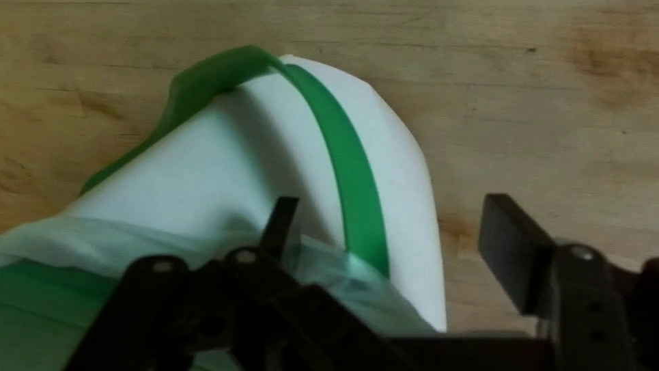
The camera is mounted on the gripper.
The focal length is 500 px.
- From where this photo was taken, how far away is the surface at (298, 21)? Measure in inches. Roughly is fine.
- Depth: 12 in.
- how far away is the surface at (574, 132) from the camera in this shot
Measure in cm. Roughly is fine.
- Somewhere near 31 cm.
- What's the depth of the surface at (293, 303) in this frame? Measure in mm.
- The depth is 96 mm.
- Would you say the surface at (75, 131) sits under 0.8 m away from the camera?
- Yes
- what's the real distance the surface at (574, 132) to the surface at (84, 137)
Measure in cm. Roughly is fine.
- I get 37 cm.
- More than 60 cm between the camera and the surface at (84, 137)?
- No
